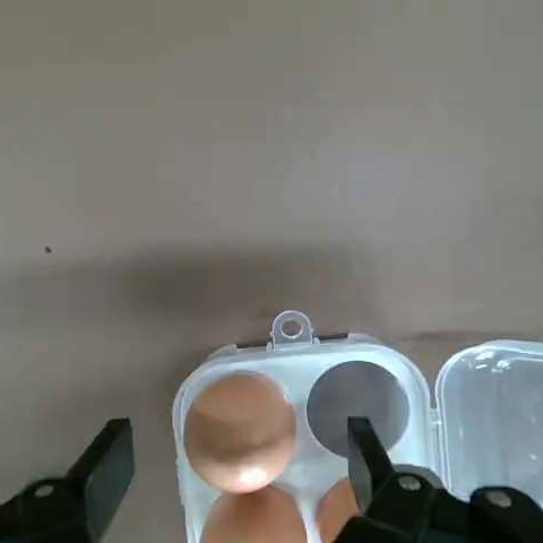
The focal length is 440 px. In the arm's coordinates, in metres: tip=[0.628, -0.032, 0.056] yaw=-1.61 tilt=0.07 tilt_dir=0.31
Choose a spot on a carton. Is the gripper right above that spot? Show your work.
Carton: pixel (301, 466)
Spot straight below the gripper: (243, 426)
Gap right in the picture ≈ 0.022 m
Gap up in the picture ≈ -0.027 m
Picture right, in the arm's axes = (cos(yaw), sin(yaw)) = (cos(-1.61), sin(-1.61)) = (-0.039, -0.999)
Picture up, in the arm's axes = (-sin(yaw), cos(yaw)) = (0.999, -0.039)
Move = gap right * picture right + gap up * picture up = 0.022 * (-0.039, -0.999) + (-0.027) * (0.999, -0.039) = (-0.028, -0.021) m
Goal = tip + move = (0.628, -0.032) + (-0.028, -0.021) = (0.600, -0.053) m
Length of the move = sqrt((-0.028)^2 + (-0.021)^2) = 0.035 m
Lined up (within 0.02 m)? 0.035 >= 0.02, so no
